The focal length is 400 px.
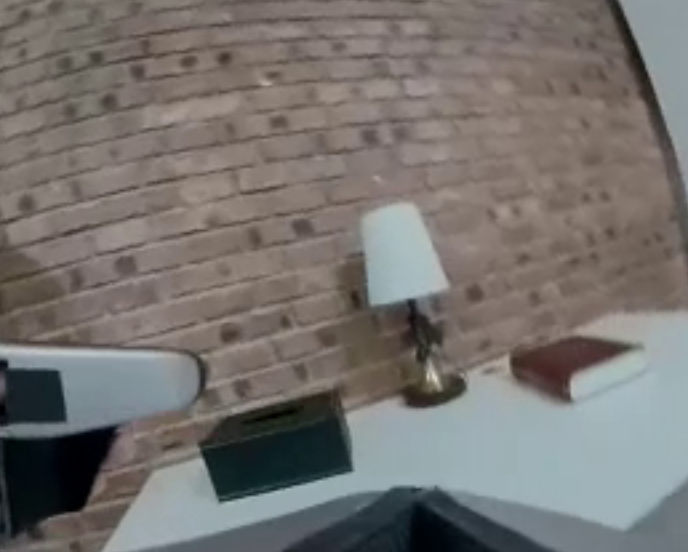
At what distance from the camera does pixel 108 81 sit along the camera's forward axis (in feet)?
2.62

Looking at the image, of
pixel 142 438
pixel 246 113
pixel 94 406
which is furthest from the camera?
pixel 246 113

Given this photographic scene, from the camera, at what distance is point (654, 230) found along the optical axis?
111.8 centimetres

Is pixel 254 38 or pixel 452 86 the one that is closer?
pixel 254 38

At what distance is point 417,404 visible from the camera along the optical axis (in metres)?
0.74

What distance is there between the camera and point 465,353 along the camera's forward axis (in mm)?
914

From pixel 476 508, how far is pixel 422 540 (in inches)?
0.70

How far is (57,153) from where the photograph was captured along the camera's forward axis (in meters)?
0.76

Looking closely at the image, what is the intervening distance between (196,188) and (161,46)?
0.35 metres

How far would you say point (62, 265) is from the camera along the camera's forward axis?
74.8cm

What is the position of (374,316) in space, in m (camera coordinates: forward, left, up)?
(0.876, -0.066, -0.088)

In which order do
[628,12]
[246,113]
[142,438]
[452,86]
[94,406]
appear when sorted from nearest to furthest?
1. [94,406]
2. [142,438]
3. [246,113]
4. [452,86]
5. [628,12]

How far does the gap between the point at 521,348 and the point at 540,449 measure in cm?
55.4

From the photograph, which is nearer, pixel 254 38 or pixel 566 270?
pixel 254 38

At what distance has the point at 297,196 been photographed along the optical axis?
866mm

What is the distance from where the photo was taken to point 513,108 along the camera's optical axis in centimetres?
102.3

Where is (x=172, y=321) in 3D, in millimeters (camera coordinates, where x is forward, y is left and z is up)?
(786, 344, -87)

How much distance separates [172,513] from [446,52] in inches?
46.68

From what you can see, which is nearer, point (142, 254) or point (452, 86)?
point (142, 254)

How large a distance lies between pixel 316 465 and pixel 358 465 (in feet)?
0.22

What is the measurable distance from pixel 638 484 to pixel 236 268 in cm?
76.1

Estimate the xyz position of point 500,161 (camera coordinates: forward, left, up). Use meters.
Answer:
(0.992, -0.407, 0.311)

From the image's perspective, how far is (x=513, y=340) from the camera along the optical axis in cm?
94.7
